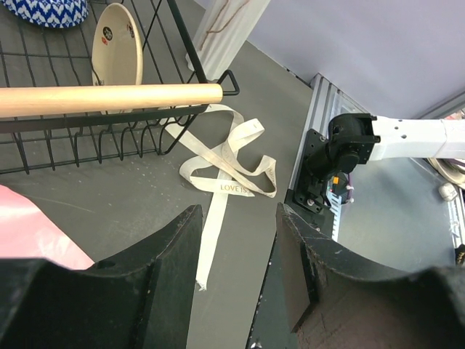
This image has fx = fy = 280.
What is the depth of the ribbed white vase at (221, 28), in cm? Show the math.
Physical span ≈ 7.9 cm
Opposite edges: (203, 17), (243, 42)
Apparent span = √((243 - 203)² + (42 - 17)²) = 47 px
Distance = focal length × physical span / apparent span = 280 × 7.9 / 47 = 47.1 cm
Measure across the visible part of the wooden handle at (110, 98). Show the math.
Physical span ≈ 1.8 cm
Opposite edges: (110, 86), (111, 110)
Apparent span = √((111 - 110)² + (110 - 86)²) = 24 px
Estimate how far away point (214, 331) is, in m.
0.371
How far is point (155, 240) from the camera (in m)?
0.096
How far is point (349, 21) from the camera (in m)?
0.640
